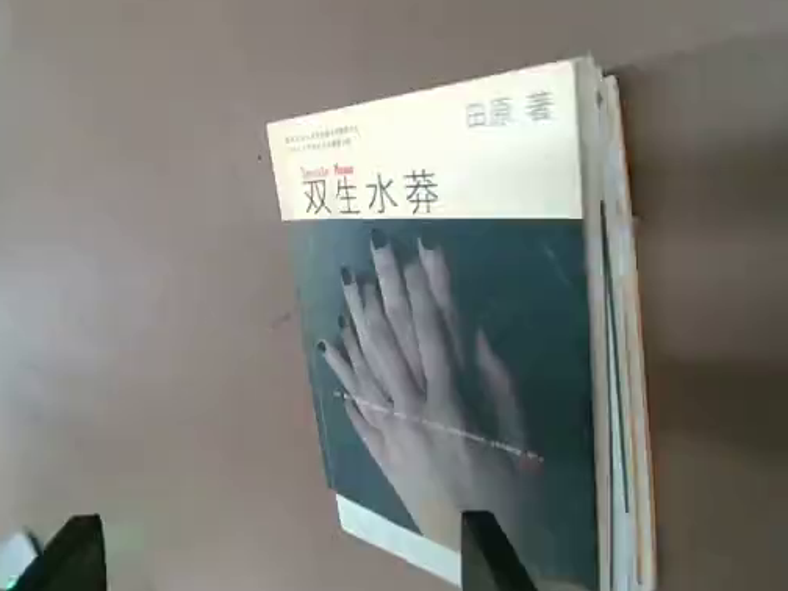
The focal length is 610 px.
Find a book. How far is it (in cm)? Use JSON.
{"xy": [455, 214], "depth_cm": 23.6}
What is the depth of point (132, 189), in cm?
55.8
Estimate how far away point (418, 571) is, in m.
0.394
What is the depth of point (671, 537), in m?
0.265
